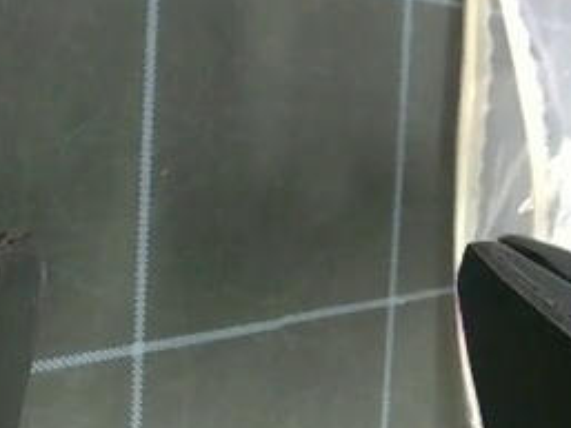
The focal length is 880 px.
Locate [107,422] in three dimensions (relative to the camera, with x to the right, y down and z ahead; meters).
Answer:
(-0.047, 0.054, 0.231)

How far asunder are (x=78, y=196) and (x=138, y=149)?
0.021 metres

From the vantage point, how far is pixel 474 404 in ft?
1.137

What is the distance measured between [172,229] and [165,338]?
0.030m

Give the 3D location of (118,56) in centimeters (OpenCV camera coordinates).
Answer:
(-4.3, -4.0, 22.0)

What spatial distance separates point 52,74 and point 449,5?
166 millimetres

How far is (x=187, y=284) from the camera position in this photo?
245 millimetres

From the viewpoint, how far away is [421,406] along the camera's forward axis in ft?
1.087

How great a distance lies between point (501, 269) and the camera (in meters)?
0.129

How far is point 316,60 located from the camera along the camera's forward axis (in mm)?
271

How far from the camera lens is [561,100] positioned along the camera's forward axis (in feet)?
1.166

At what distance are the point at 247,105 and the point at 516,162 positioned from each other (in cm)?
15.2

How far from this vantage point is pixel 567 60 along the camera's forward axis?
0.357 metres

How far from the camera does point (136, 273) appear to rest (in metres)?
0.232

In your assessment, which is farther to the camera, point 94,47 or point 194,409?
point 194,409

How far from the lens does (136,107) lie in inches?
8.89

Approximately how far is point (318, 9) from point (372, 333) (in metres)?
0.113

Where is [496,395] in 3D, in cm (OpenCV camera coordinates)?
(3.1, 2.7, 13.1)

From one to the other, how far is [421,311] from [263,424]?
3.26 inches
